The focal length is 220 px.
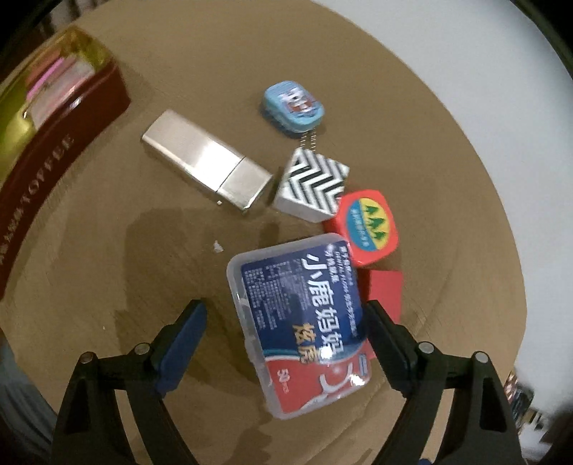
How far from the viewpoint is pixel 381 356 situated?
0.08 metres

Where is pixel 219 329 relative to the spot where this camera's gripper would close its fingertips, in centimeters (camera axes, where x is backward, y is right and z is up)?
(-0.6, -4.3, -2.4)

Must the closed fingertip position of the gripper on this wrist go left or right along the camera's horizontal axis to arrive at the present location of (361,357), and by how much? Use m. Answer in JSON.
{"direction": "right", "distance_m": 0.043}

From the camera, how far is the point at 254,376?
0.14 m

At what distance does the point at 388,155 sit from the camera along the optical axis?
18.3 centimetres

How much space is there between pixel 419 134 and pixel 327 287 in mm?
226

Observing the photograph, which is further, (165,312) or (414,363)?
(165,312)

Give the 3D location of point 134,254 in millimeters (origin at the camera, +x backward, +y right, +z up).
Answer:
(-127, -103, -8)

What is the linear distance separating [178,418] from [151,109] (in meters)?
0.26

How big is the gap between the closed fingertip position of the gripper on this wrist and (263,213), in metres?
0.06

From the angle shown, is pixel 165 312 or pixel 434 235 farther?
pixel 434 235

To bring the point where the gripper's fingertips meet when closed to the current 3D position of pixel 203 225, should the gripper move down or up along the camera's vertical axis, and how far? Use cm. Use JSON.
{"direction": "up", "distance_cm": 4.6}

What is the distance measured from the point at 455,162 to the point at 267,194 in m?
0.26

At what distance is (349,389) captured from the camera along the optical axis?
0.335 feet

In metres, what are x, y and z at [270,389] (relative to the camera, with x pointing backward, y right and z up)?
(-0.096, -0.007, -0.077)

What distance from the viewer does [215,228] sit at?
142mm

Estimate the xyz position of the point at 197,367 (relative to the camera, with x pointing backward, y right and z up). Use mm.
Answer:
(-130, -61, -88)

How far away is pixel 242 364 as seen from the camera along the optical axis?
137 mm

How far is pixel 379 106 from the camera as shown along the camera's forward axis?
190mm

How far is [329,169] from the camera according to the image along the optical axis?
134 millimetres

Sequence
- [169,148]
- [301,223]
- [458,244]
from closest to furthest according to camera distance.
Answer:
[169,148], [301,223], [458,244]

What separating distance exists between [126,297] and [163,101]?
16.1 cm

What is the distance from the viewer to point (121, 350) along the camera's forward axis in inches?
4.58

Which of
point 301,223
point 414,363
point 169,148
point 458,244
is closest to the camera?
point 414,363

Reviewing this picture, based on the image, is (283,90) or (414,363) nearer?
(414,363)

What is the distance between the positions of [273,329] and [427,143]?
26.0 cm

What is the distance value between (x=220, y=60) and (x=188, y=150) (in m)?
0.12
